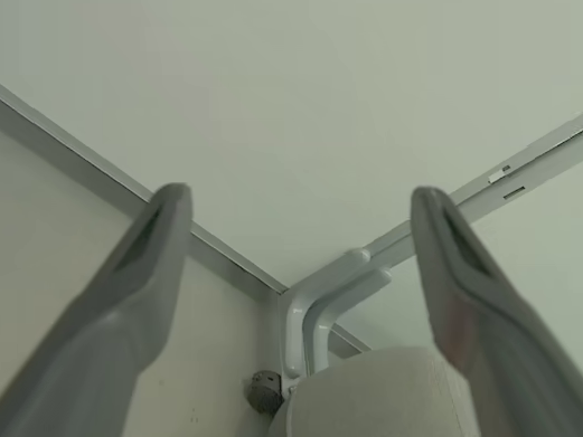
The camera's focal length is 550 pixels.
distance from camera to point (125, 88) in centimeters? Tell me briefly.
Estimated at 69.1 centimetres.
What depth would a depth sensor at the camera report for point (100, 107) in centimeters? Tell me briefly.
Approximately 70.7 centimetres.
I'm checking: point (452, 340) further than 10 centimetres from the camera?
no
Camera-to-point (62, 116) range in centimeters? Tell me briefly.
Roughly 71.4 centimetres from the viewpoint.
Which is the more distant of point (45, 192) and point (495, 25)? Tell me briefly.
Probably point (45, 192).
